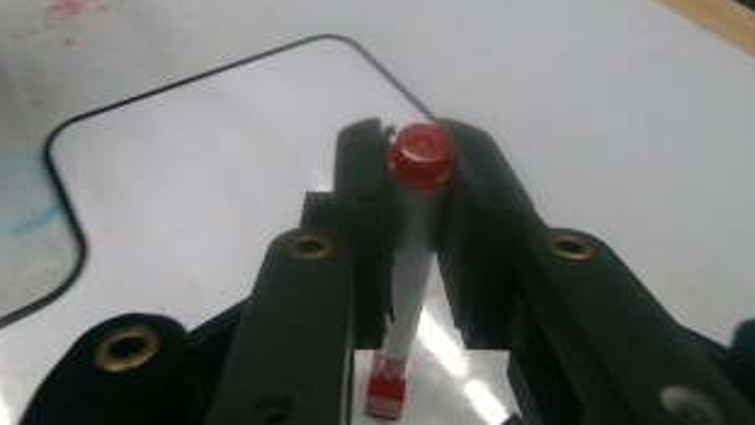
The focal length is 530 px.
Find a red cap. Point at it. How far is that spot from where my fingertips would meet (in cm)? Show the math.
Where the fingertips would meet: at (407, 181), depth ≈ 11.2 cm
Red cap: at (421, 161), depth ≈ 8.7 cm
Ahead = object depth − fingertip depth = 8.7 − 11.2 = -2.5 cm
Right of the fingertips ≈ 0.0 cm
Down from the fingertips ≈ -0.5 cm
Straight-line distance = √(ahead² + right² + down²) = √((-2.5)² + 0.0² + (-0.5)²) = 2.5 cm
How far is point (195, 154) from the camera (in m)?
0.23
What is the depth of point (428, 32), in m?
0.31
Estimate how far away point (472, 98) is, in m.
0.27
